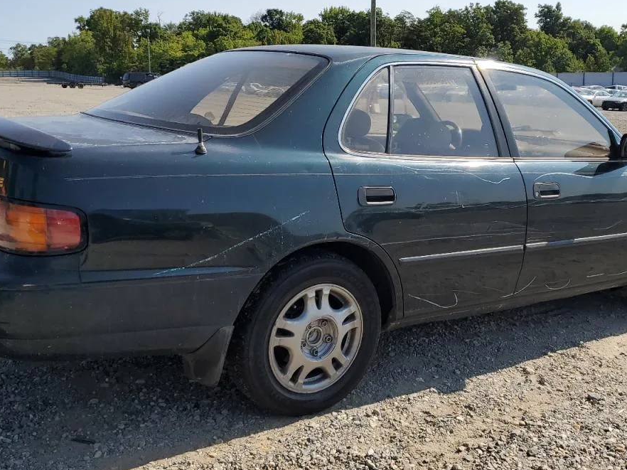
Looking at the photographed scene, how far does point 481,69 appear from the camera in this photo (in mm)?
3990

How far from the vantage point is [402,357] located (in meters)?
4.03

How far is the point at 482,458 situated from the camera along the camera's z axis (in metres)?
3.01

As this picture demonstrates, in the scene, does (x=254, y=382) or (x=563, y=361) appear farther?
(x=563, y=361)

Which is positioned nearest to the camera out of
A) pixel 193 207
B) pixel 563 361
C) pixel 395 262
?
pixel 193 207

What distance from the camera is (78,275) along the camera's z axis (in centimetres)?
267

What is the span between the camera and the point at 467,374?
3.83 meters

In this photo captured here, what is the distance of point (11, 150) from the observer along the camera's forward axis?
270 cm

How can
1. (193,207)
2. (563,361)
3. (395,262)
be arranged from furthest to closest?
(563,361) → (395,262) → (193,207)

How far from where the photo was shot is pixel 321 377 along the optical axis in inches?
132

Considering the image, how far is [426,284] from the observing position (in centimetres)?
354

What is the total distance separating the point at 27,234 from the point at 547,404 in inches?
96.7

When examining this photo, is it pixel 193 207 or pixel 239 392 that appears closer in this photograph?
pixel 193 207

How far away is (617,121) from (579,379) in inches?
1115

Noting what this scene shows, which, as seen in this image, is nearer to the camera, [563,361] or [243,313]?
[243,313]

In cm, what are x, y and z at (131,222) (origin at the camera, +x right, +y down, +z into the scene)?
(-66, -5, 273)

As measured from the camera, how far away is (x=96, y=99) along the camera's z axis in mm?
36388

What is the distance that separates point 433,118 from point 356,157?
2.15 ft

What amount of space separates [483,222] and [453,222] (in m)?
0.20

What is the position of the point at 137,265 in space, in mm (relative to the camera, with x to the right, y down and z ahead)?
(-651, 113, 2764)

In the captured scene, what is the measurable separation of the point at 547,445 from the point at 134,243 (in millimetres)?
1917

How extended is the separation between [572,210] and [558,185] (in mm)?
178

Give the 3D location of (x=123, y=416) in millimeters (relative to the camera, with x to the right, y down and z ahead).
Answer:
(-826, 790, 3256)
